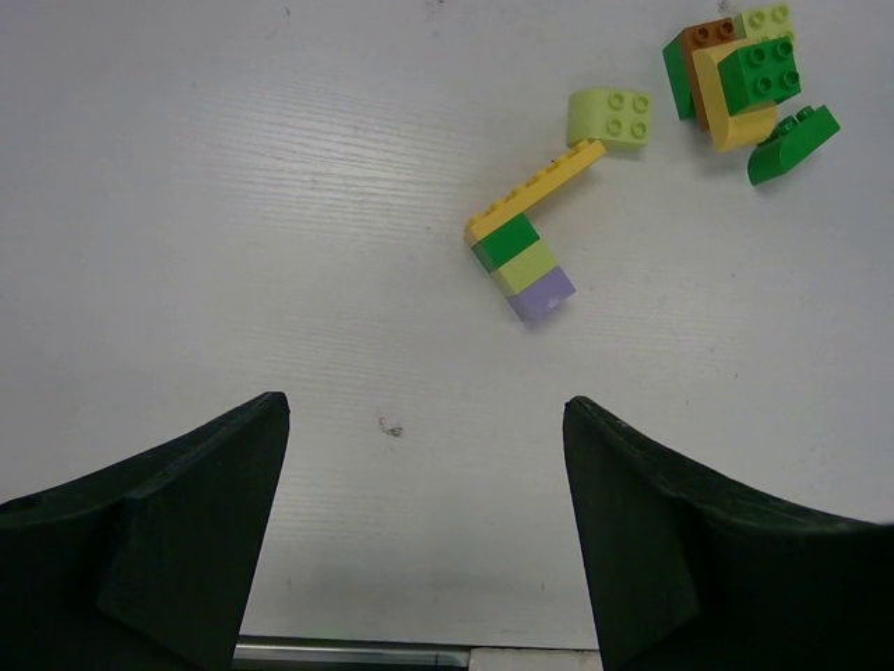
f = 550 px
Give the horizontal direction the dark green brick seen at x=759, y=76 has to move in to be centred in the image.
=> Left
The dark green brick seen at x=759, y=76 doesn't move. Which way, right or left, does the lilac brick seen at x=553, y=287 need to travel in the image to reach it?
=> Right
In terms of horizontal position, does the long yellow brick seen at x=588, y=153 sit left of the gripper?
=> No
